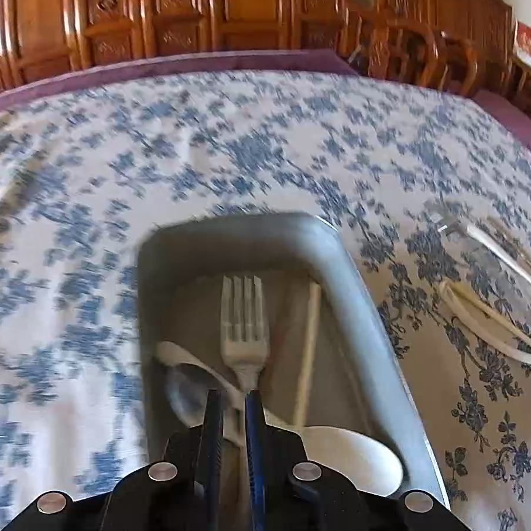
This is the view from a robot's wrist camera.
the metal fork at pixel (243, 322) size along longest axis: 0.07 m
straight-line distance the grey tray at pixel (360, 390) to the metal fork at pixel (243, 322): 0.08 m
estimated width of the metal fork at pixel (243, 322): 0.03 m
